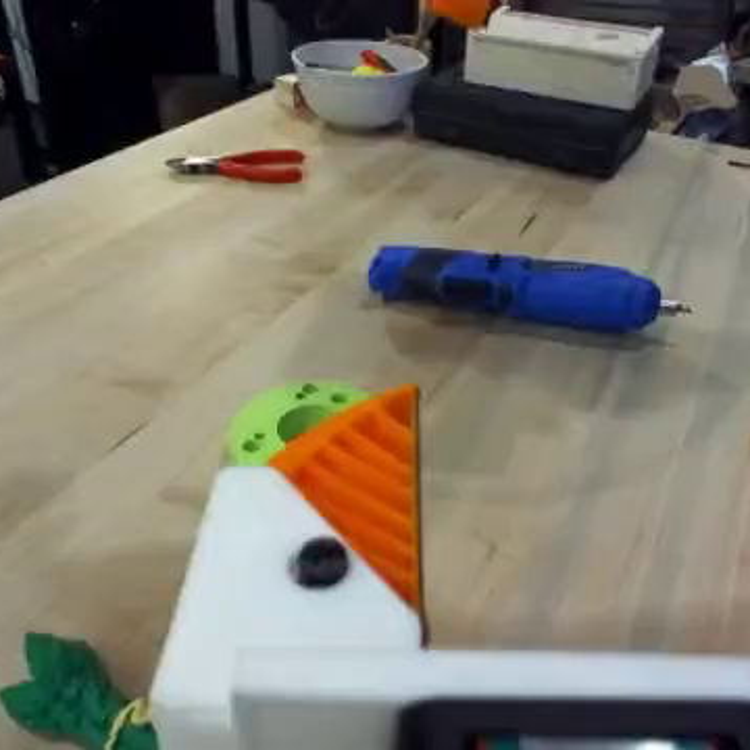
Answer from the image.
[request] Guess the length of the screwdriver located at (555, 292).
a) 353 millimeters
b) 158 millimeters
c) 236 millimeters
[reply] c
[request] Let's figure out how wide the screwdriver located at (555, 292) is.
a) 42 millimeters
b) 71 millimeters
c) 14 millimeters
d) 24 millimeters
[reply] a
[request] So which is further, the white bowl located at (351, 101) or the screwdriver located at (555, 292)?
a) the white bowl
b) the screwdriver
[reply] a
